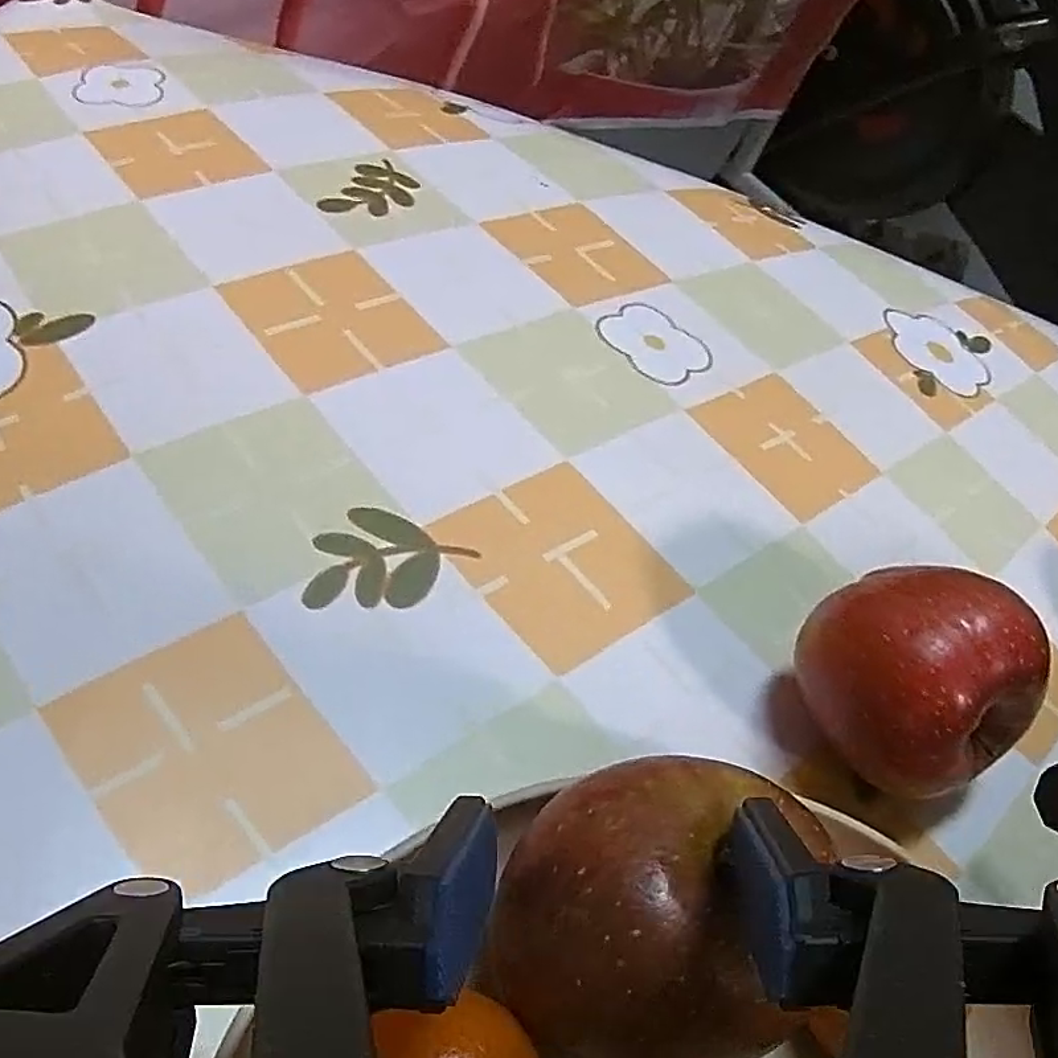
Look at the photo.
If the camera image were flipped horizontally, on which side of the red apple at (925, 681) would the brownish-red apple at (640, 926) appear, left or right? right
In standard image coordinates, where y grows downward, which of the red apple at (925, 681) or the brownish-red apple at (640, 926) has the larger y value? the brownish-red apple
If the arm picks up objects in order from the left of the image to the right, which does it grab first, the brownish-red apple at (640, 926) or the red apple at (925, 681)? the brownish-red apple
